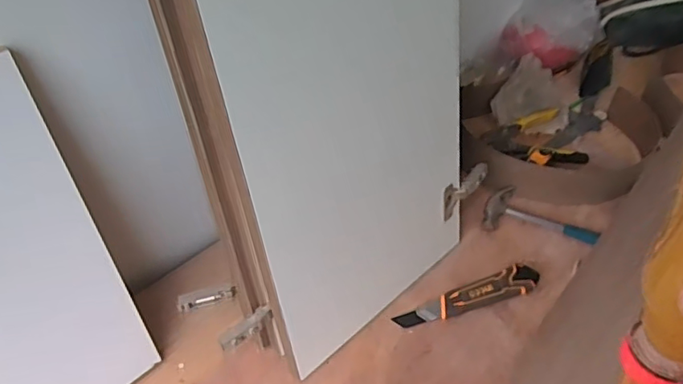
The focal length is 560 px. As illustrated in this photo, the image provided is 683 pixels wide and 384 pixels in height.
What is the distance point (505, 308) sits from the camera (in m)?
0.837

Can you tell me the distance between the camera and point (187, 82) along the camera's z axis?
0.525 m

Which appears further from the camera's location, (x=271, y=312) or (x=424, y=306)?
(x=424, y=306)

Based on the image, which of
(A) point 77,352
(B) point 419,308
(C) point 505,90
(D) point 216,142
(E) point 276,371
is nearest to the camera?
(D) point 216,142

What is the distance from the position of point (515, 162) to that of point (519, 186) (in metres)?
0.043

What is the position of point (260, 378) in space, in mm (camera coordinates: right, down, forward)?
(-104, 242, 727)

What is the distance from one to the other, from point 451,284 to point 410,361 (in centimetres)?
15.2

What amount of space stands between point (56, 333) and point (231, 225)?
0.758 ft

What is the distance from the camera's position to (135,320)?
27.06 inches

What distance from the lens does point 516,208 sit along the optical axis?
3.217 ft

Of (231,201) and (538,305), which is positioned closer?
(231,201)

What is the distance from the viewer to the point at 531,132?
1.098 m

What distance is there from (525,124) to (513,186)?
17.9cm

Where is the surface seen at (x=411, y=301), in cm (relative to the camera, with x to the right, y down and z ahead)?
(10.4, 16.2, 83.1)

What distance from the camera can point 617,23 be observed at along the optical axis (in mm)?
1379

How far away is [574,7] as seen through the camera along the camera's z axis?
1131 mm

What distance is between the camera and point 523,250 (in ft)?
2.959

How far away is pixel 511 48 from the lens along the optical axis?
1218mm

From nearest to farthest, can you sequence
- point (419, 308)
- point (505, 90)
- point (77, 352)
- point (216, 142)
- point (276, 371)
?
point (216, 142) → point (77, 352) → point (276, 371) → point (419, 308) → point (505, 90)

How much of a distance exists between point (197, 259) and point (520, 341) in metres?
0.478

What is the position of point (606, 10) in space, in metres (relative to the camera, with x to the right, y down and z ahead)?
(0.648, -0.445, 1.375)

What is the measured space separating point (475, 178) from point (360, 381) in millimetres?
348

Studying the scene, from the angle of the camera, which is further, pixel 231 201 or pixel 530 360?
pixel 530 360
